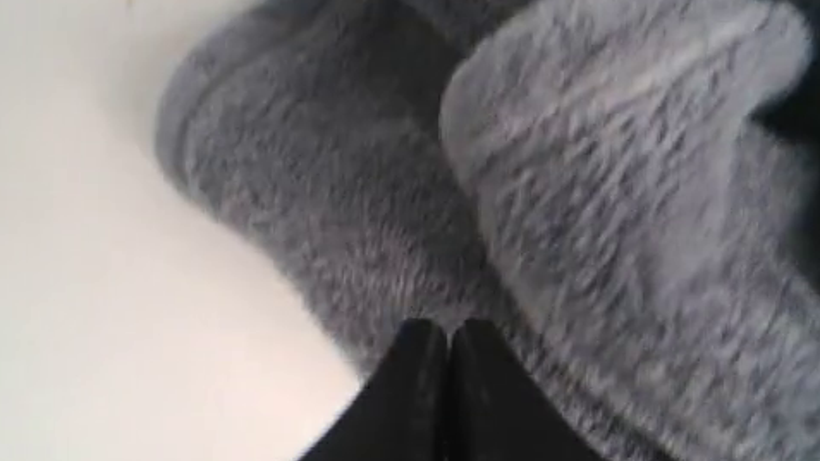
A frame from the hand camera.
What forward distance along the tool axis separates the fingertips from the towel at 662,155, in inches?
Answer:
The towel at 662,155 is 0.7 inches ahead.
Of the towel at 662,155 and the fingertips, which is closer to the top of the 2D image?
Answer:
The towel at 662,155 is nearer the top of the 2D image than the fingertips.
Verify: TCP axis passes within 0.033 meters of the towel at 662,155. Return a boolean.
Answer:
False
